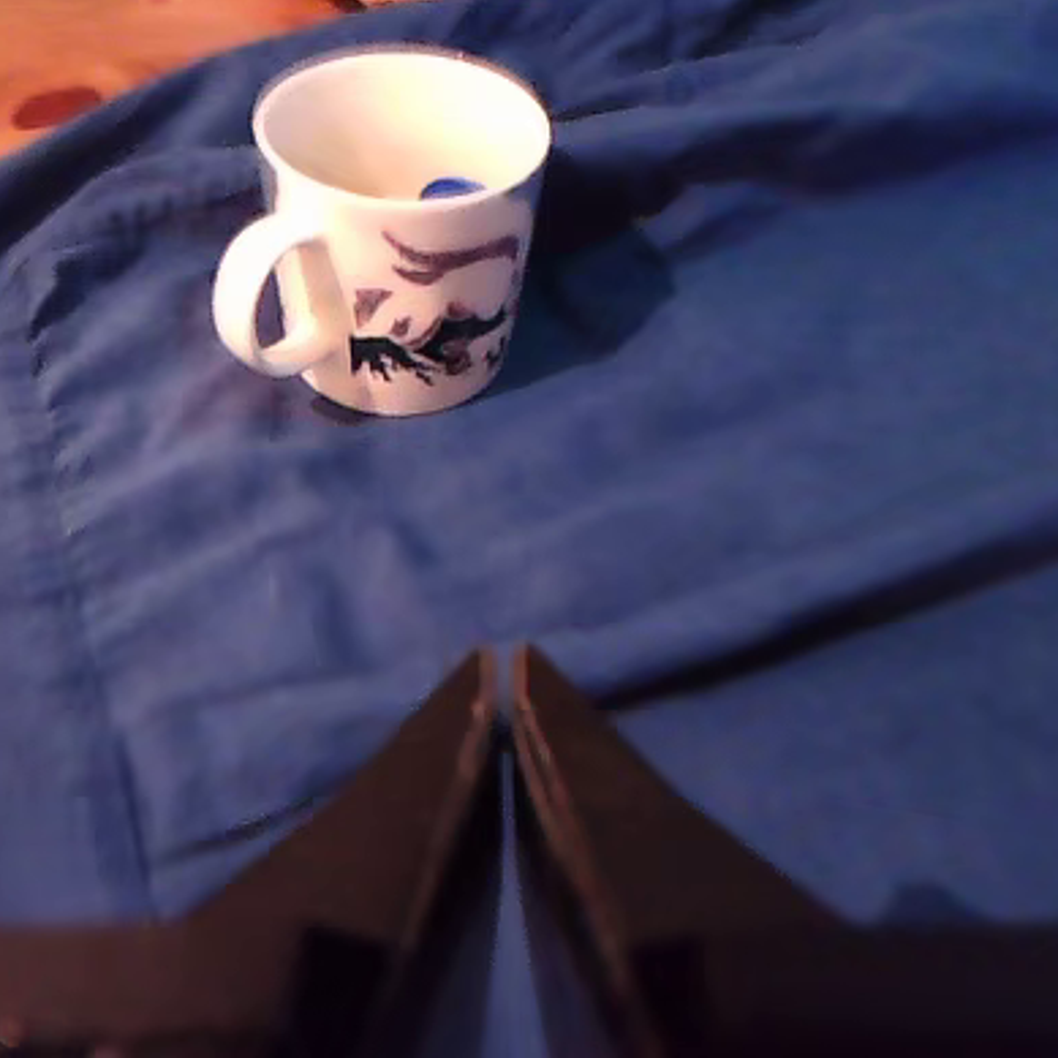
The maximum extent of the white ceramic coffee cup is roughly 4.4 inches.
Edge to edge, the white ceramic coffee cup spans 2.9 inches.
